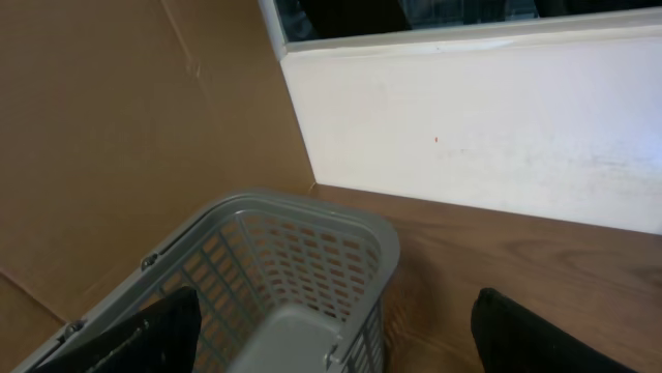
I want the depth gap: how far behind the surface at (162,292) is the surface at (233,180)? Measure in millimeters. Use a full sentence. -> The distance from the camera to the surface at (233,180) exceeds that to the surface at (162,292) by 263 millimeters.
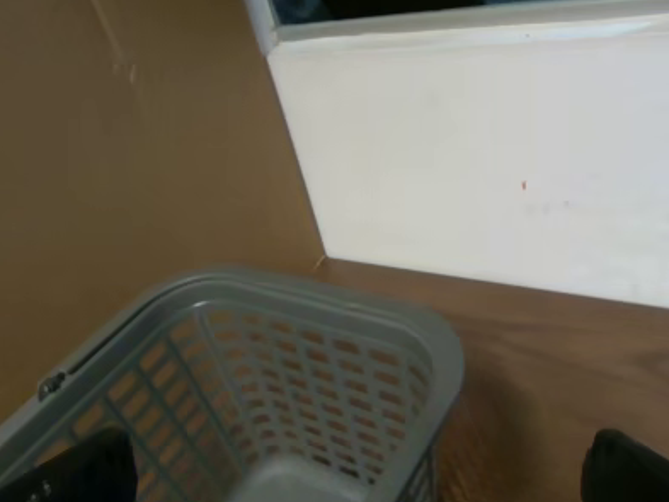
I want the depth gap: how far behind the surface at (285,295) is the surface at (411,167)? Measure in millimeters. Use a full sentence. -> The distance from the camera to the surface at (411,167) exceeds that to the surface at (285,295) by 320 millimeters.
